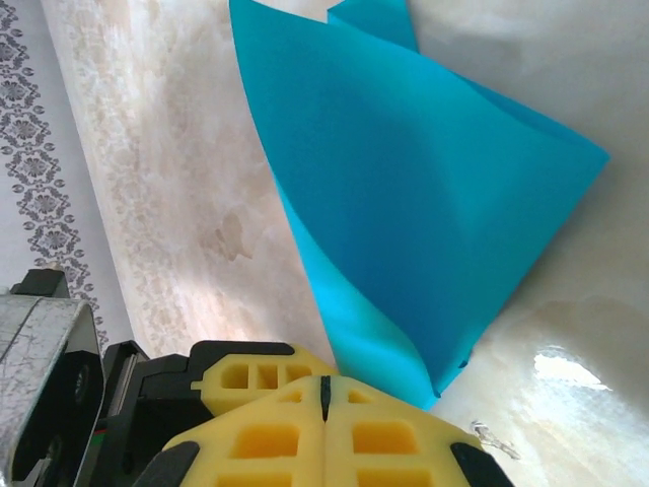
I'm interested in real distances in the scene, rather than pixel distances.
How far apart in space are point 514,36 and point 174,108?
0.218m

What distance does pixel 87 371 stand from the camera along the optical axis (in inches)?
4.24

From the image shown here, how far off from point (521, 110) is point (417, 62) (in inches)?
1.02

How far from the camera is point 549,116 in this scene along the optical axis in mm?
79

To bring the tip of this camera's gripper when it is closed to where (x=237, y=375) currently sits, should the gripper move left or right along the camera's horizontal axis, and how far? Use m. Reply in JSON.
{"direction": "left", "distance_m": 0.033}

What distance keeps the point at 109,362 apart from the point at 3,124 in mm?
657

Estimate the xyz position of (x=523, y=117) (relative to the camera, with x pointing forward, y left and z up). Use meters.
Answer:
(0.081, -0.041, 0.027)

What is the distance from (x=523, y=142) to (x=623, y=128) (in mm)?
16

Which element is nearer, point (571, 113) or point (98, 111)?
point (571, 113)

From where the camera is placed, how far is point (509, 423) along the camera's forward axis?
10.5 cm

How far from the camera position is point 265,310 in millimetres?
212

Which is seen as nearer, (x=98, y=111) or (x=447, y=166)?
(x=447, y=166)

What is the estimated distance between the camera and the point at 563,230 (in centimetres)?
8.3

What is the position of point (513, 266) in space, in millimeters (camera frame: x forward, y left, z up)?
(90, -43, -4)

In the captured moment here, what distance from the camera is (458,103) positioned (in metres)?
0.087

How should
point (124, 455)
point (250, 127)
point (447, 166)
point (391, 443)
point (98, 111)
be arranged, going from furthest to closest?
point (98, 111)
point (250, 127)
point (124, 455)
point (447, 166)
point (391, 443)

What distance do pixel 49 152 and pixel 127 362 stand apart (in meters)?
0.638

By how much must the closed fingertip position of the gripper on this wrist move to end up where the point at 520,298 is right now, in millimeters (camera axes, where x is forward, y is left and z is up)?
(1, -46, 23)

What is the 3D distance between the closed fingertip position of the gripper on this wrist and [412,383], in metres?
0.035

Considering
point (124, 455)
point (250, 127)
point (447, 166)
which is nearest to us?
point (447, 166)

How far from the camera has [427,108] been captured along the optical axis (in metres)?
0.092

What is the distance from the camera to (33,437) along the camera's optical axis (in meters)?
0.080

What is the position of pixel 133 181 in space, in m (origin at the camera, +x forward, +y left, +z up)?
(0.393, 0.189, 0.066)

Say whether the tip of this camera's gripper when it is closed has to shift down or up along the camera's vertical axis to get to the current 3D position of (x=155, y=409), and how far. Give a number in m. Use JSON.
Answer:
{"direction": "down", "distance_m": 0.021}

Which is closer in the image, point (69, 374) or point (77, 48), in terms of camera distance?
point (69, 374)

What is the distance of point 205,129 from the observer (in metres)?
0.219

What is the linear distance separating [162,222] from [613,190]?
32.8cm
